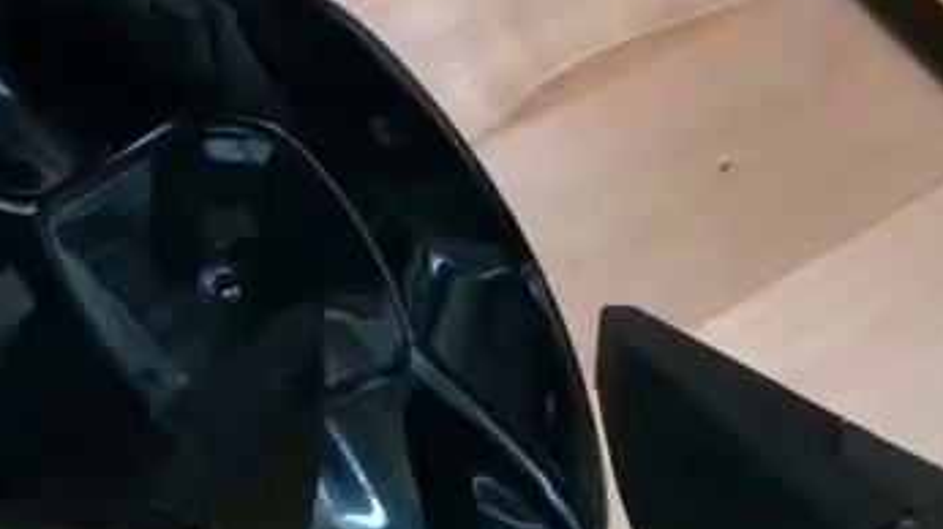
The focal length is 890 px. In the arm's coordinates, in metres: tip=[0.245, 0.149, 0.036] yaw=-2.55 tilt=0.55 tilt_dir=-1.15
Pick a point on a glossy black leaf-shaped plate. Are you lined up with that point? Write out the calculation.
Glossy black leaf-shaped plate: pixel (148, 178)
Where the gripper would land: (434, 346)
Offset right in the picture ≈ -0.035 m
Offset up in the picture ≈ 0.020 m
Picture right, in the arm's axes = (cos(yaw), sin(yaw)) = (cos(-2.55), sin(-2.55)) = (-0.830, -0.558)
Picture up, in the arm's axes = (-sin(yaw), cos(yaw)) = (0.558, -0.830)
Move = offset right * picture right + offset up * picture up = -0.035 * (-0.830, -0.558) + 0.020 * (0.558, -0.830) = (0.040, 0.003) m
New position = tip + move = (0.245, 0.149) + (0.040, 0.003) = (0.285, 0.152) m
Length of the move = sqrt(0.040^2 + 0.003^2) = 0.040 m
Lined up (within 0.02 m)? 0.040 >= 0.02, so no
